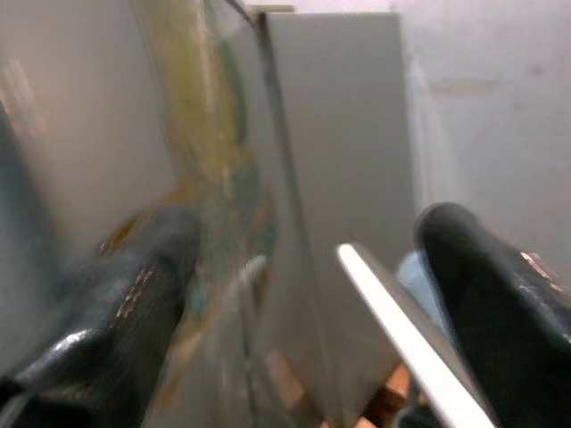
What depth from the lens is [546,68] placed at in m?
0.583

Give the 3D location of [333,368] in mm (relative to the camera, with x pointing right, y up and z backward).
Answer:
(93, -287, -648)

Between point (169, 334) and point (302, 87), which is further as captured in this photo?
point (302, 87)

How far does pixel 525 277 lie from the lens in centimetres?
6.4

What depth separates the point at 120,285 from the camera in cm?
6.1

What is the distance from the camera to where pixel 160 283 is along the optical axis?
2.75 inches

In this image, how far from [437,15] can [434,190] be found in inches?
13.78

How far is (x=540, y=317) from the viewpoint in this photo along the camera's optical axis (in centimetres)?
5.9

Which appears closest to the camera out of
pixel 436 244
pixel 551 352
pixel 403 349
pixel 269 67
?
pixel 551 352

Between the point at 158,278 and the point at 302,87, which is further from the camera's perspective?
the point at 302,87

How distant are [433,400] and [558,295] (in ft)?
0.444

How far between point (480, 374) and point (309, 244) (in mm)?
475

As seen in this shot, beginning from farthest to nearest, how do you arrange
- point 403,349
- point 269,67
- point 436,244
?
point 269,67 > point 403,349 > point 436,244

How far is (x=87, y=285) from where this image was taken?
0.061m

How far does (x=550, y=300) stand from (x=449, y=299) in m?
0.027

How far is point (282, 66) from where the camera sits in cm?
48.0

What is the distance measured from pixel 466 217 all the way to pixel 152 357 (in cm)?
7.7

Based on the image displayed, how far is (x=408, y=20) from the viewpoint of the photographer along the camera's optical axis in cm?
70.8

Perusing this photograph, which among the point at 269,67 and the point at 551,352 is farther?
the point at 269,67

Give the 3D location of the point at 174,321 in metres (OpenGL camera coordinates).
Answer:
(-0.023, -0.024, -0.078)

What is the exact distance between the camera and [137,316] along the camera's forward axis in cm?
6.3

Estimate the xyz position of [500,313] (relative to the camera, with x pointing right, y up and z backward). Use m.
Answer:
(0.042, -0.020, -0.067)
